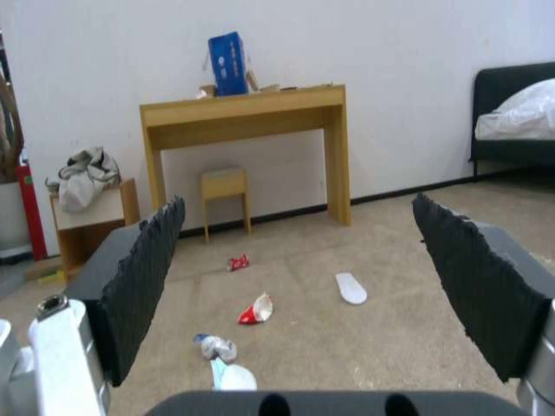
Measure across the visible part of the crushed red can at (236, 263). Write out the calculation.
Real span ≈ 13.0 cm
Opposite edges: (227, 267), (248, 259)
Span in the image = √((248 − 227)² + (267 − 259)²) = 22 px
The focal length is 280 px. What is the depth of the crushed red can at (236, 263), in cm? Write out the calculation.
Depth = focal length × real span ÷ span in the image = 280 × 13.0 ÷ 22 = 165.5 cm
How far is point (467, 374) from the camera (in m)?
0.832
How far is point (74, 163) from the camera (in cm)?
170.9
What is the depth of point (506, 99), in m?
2.676
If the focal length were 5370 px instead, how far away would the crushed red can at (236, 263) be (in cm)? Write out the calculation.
Depth = focal length × real span ÷ span in the image = 5370 × 13.0 ÷ 22 = 3173.2 cm
